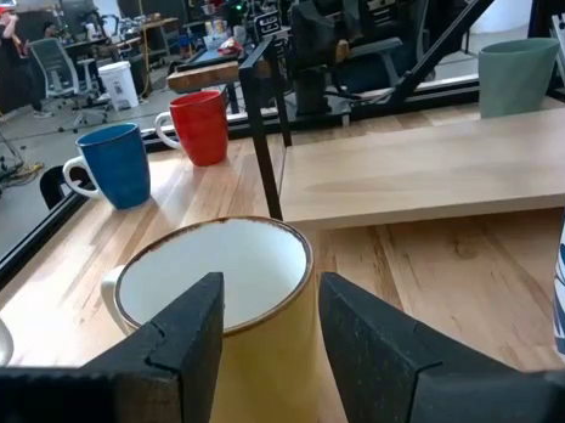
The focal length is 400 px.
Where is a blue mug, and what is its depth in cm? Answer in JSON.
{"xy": [112, 159], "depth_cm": 51.6}
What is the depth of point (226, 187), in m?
0.556
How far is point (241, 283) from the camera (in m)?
0.191
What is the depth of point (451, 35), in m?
0.616
